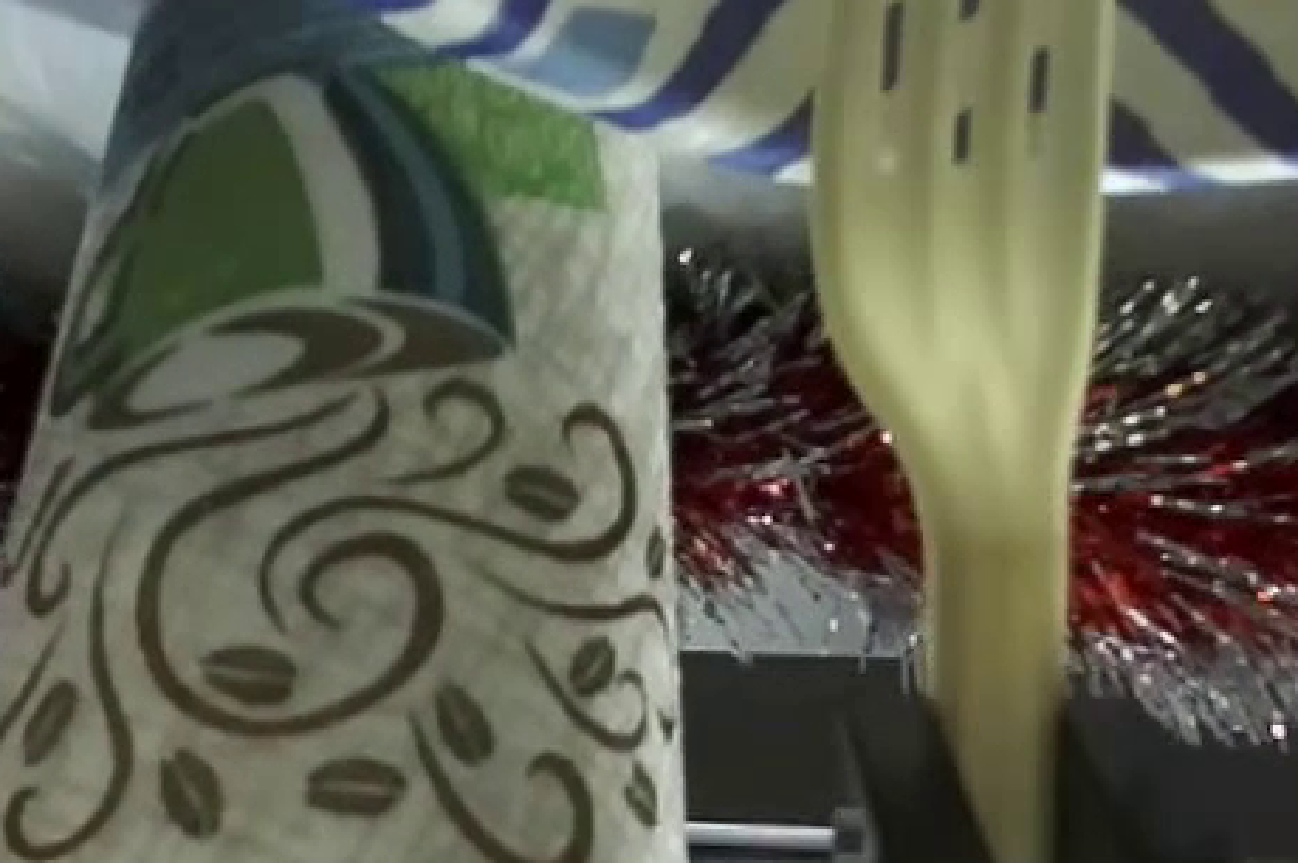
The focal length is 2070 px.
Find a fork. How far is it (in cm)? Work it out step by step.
Position in the image: (963, 131)
Edge pixels: (825, 326), (1090, 340)
Span in pixels = √((1090 - 825)² + (340 - 326)²) = 265 px
Actual span ≈ 2.1 cm
Distance from the camera = focal length × actual span / span in pixels = 2070 × 2.1 / 265 = 16.4 cm
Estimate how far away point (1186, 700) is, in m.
0.328
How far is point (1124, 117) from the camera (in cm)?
19.9
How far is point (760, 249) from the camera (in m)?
0.309
